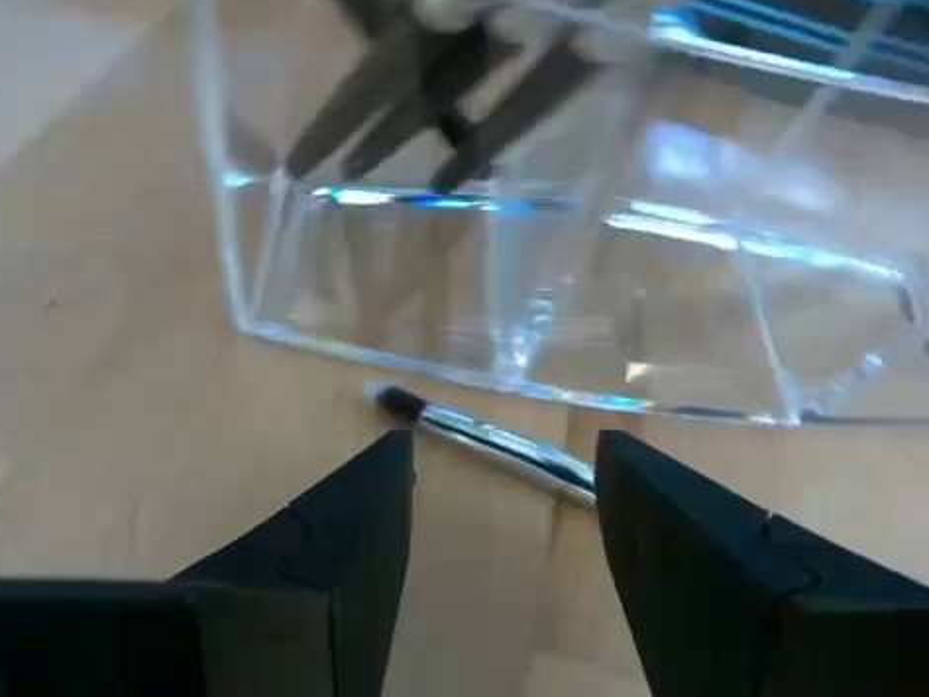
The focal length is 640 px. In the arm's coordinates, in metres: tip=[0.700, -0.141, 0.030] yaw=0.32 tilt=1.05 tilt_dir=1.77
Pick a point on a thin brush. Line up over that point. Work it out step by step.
Thin brush: pixel (486, 436)
Where the gripper would land: (462, 510)
Offset right in the image ≈ 0.005 m
Offset up in the image ≈ 0.017 m
Image right, in the arm's axes = (cos(yaw), sin(yaw)) = (cos(0.32), sin(0.32)) = (0.949, 0.315)
Image up, in the arm's axes = (-sin(yaw), cos(yaw)) = (-0.315, 0.949)
Move = offset right × image right + offset up × image up = 0.005 × (0.949, 0.315) + 0.017 × (-0.315, 0.949) = (-0.001, 0.018) m
Goal = tip + move = (0.700, -0.141) + (-0.001, 0.018) = (0.699, -0.123) m
Distance to move = √((-0.001)² + 0.018²) = 0.018 m
Already lined up (within 0.02 m)? 0.018 < 0.02, so yes
